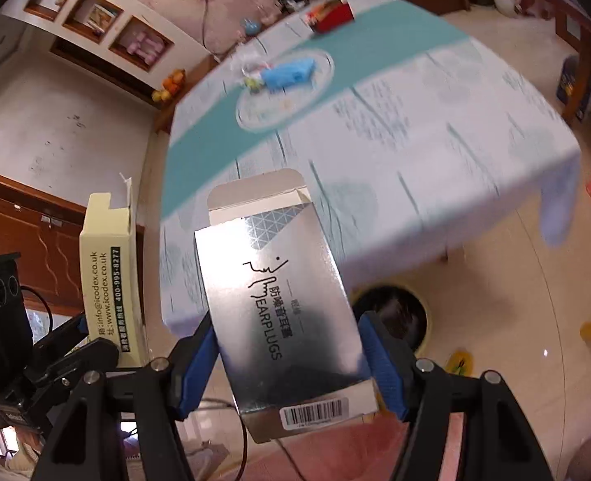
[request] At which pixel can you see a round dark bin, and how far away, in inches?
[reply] (397, 314), 27.4 inches
